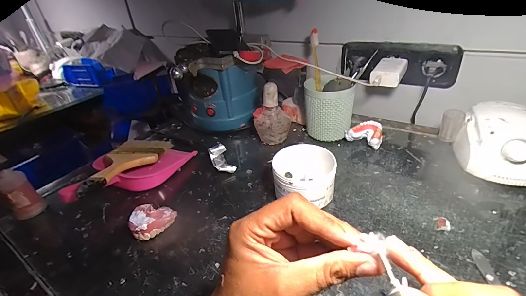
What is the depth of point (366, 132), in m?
0.507
